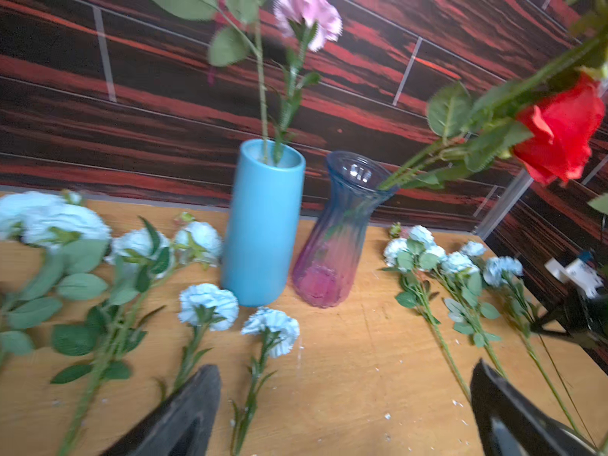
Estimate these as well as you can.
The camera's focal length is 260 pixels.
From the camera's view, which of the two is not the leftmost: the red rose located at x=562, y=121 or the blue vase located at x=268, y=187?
the red rose
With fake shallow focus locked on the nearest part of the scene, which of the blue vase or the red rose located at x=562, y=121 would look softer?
the blue vase
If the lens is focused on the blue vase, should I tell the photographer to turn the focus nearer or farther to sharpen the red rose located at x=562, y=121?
nearer
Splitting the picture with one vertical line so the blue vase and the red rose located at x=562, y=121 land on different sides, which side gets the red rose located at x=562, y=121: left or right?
right
